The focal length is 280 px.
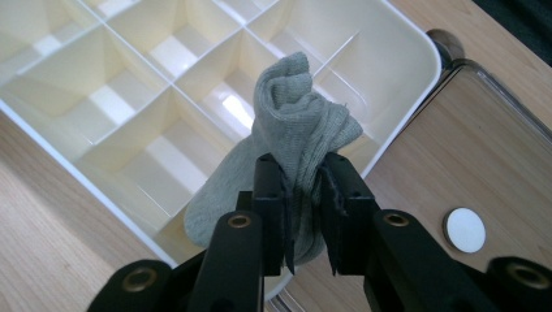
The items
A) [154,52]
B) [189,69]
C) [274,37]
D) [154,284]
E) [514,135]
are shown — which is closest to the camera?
[154,284]

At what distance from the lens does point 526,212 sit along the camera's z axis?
24.7cm

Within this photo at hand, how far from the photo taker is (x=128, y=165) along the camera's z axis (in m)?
0.194

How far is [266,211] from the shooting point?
7.3cm

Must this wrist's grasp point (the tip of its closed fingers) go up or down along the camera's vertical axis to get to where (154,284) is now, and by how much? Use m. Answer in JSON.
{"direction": "down", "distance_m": 0.018}

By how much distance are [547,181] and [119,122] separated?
1.215ft

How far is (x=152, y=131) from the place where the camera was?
7.56 inches

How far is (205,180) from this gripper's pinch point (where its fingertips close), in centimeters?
10.8

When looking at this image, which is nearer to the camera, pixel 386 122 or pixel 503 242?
pixel 386 122

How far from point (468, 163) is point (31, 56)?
35.6 cm

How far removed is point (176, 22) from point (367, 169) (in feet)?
0.600

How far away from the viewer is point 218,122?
214mm

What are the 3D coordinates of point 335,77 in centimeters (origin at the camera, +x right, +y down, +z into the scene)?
(5.1, -6.7, 24.1)

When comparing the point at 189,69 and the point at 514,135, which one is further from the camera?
the point at 514,135

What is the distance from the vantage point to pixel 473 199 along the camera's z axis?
0.789ft

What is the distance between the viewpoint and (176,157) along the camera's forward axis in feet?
0.662

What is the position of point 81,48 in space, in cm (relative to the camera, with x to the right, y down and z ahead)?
(-11.9, -6.6, 17.2)

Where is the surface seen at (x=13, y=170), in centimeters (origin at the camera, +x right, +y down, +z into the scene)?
(-16.9, 1.0, 18.2)

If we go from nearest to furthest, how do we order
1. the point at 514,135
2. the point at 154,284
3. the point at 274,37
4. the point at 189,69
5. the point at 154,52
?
the point at 154,284, the point at 189,69, the point at 154,52, the point at 274,37, the point at 514,135

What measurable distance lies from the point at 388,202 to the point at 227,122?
0.464 feet

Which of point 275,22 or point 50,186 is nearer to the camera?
point 50,186

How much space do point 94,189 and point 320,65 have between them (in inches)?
7.65

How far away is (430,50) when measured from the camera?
0.600 ft

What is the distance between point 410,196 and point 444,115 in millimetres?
88

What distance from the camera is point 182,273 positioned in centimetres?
6.1

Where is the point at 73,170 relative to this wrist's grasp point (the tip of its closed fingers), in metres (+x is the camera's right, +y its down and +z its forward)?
(-0.092, 0.000, 0.004)

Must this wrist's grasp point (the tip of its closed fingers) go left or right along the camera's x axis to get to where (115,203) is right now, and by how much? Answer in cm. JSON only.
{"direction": "left", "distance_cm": 7.8}
